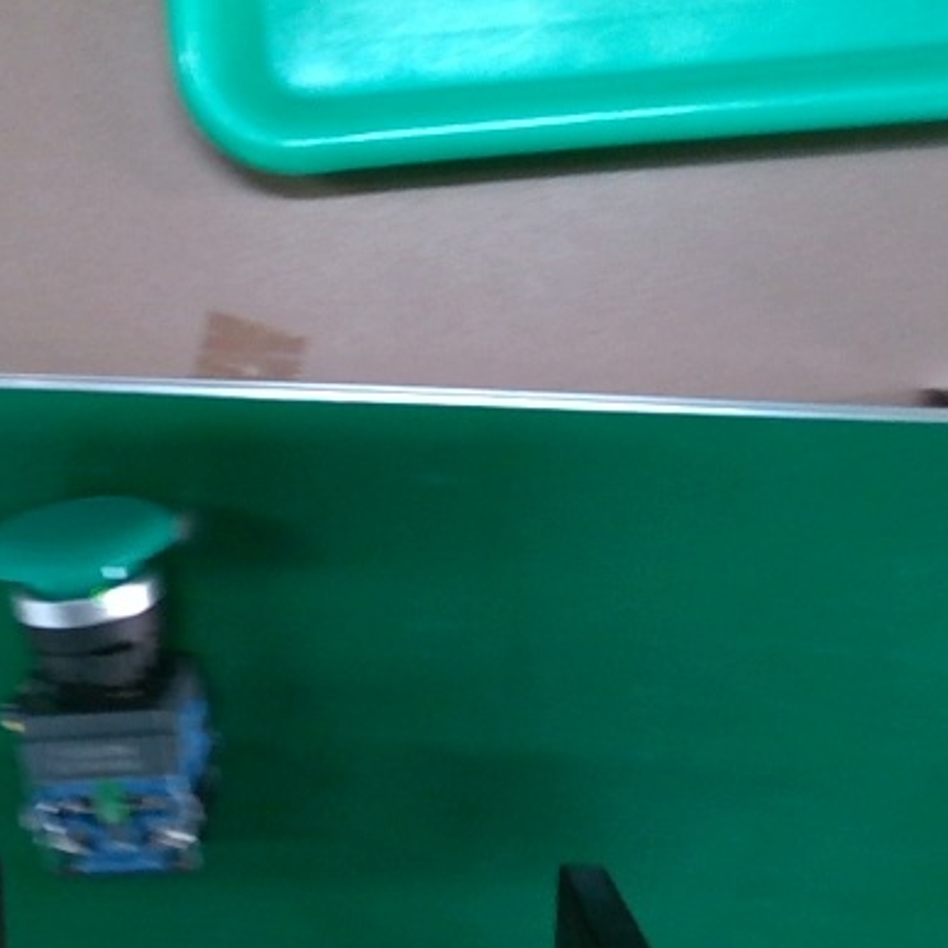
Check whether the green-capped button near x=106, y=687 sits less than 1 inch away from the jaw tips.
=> No
